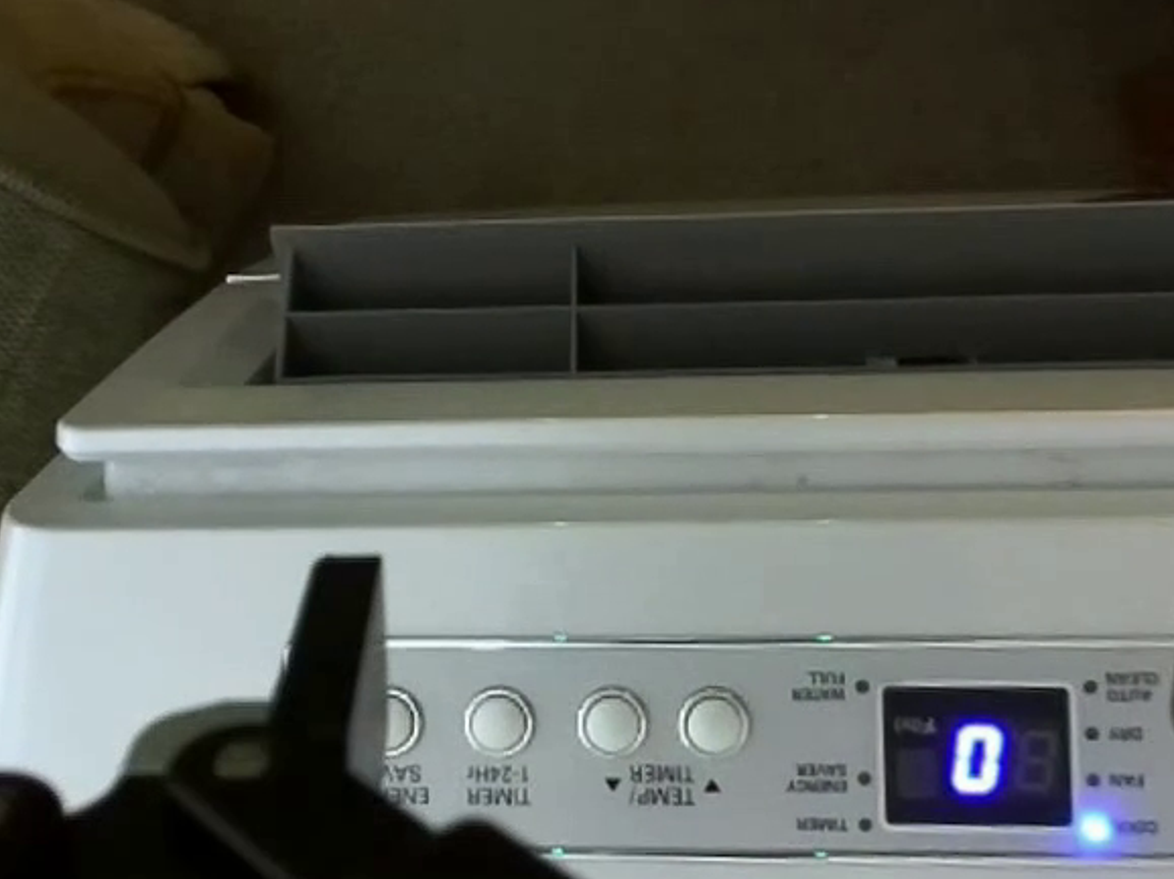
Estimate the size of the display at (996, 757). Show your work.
Real size: about 3.9 cm
Edge pixels: (884, 757), (1069, 757)
Size in pixels = 1069 - 884 = 185 px
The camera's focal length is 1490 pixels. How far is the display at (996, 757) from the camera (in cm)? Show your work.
Depth = focal length * real size / size in pixels = 1490 * 3.9 / 185 = 31.4 cm
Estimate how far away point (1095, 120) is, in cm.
107.7
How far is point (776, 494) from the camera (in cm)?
33.9
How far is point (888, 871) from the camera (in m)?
0.326
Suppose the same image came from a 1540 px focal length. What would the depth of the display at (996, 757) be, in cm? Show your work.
Depth = focal length * real size / size in pixels = 1540 * 3.9 / 185 = 32.5 cm
